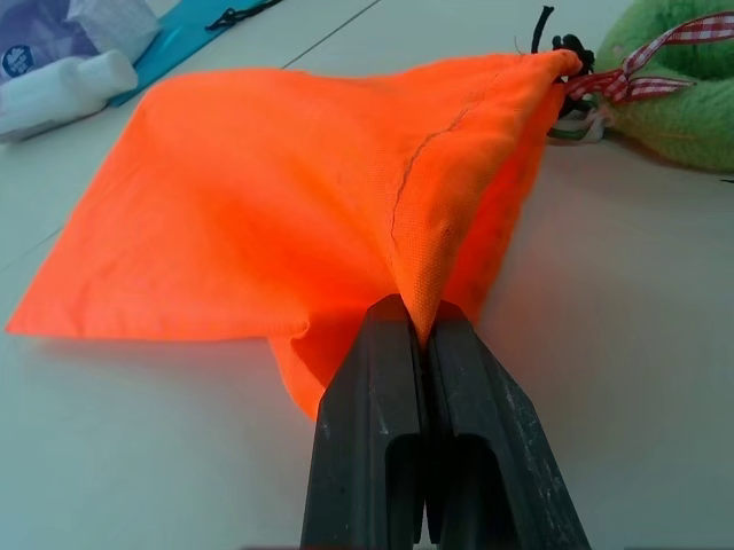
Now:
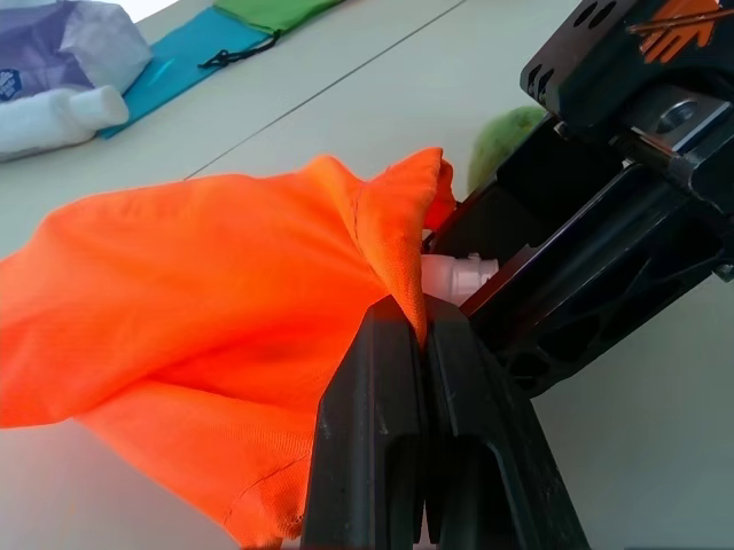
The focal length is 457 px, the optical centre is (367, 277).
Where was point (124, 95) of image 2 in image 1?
[134, 65]
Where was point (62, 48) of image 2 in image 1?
[69, 18]
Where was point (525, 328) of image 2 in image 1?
moved
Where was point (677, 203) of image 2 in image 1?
moved
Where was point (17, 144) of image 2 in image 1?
[32, 119]
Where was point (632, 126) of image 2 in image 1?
moved
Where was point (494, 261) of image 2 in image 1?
moved
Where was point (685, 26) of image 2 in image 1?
out of view
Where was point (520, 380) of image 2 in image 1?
moved
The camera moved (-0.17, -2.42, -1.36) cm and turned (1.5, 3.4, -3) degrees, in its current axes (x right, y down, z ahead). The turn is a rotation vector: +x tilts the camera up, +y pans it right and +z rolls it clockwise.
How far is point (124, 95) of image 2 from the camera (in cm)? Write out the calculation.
In image 1: (134, 65)
Lens distortion: small
Corrected for the turn = (134, 65) rotated by (-1.5, -3.4, 3) degrees = (113, 60)
Shift in y = 60 - 95 = -35 px
Pixels from centre = 60 - 277 = -217 px
Depth = (focal length × move down - pixels from centre × move ahead) / shift = (457 × (-2.42) - (-217) × (-1.36)) / (-35) = (-1105.94 - 295.12) / (-35) = -1401.06 / (-35) = 40.0 cm
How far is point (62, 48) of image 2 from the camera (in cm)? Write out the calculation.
In image 1: (69, 18)
Lens distortion: small
Corrected for the turn = (69, 18) rotated by (-1.5, -3.4, 3) degrees = (48, 7)
Shift in y = 7 - 48 = -41 px
Pixels from centre = 7 - 277 = -270 px
Depth = (focal length × move down - pixels from centre × move ahead) / shift = (457 × (-2.42) - (-270) × (-1.36)) / (-41) = (-1105.94 - 367.2) / (-41) = -1473.14 / (-41) = 35.9 cm
